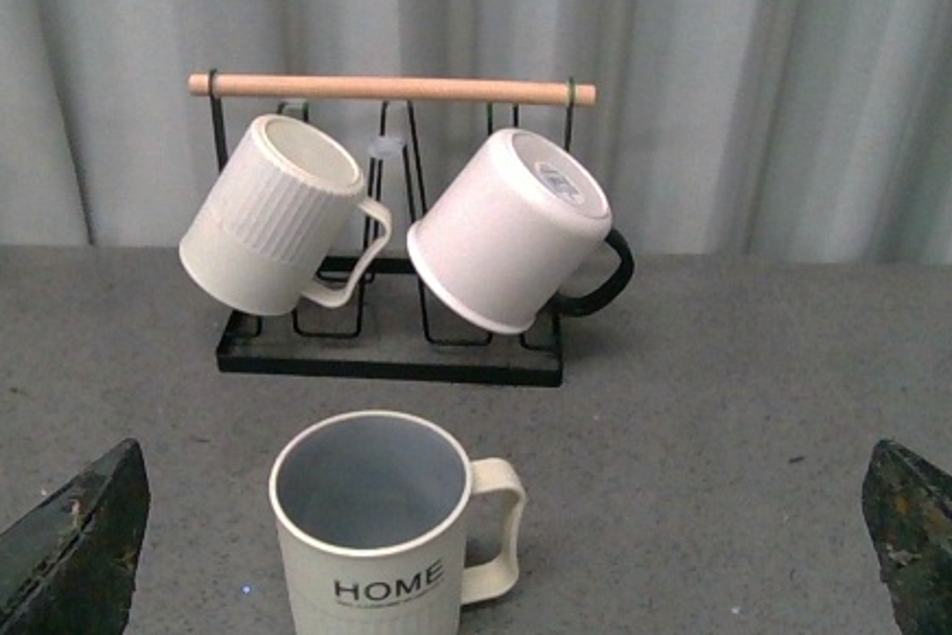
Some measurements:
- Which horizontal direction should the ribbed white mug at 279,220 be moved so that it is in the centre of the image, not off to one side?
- right
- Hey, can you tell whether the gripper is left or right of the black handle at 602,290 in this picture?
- left
